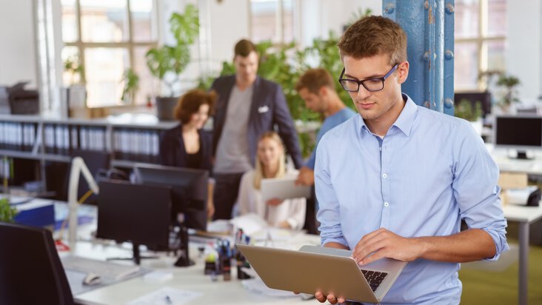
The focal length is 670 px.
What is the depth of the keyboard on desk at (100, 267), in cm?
318.2
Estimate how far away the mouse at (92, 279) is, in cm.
293.5
